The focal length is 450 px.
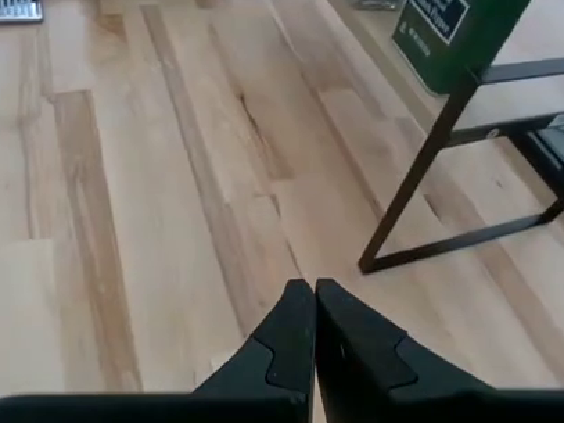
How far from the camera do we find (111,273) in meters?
0.32

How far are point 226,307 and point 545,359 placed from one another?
0.782 feet

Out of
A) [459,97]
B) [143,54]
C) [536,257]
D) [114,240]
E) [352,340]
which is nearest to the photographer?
[352,340]

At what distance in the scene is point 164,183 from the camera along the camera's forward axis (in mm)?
372

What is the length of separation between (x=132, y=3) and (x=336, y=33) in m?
0.24

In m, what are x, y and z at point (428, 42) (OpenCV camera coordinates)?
(0.079, -0.091, 0.248)

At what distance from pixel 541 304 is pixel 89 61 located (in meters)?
0.47

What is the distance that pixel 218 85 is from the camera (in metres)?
0.46

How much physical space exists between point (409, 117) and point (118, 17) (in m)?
0.34

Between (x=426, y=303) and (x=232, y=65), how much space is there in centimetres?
30.8

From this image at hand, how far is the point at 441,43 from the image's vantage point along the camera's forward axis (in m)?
0.24

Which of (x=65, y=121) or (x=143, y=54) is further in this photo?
(x=143, y=54)

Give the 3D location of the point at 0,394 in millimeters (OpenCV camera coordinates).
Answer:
(-166, 108, 258)

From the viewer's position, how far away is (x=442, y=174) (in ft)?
1.43

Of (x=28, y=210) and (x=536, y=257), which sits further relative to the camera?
(x=536, y=257)

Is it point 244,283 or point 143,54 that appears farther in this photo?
point 143,54

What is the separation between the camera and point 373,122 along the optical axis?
463mm

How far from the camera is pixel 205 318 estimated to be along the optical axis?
30.8 cm

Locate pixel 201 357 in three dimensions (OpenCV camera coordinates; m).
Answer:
(-0.053, 0.095, 0.291)

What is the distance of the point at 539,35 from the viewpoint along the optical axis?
0.32m

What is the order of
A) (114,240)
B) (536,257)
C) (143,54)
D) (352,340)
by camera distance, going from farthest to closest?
(143,54)
(536,257)
(114,240)
(352,340)

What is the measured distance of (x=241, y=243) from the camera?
0.35 m

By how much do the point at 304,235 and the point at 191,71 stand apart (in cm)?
22.1
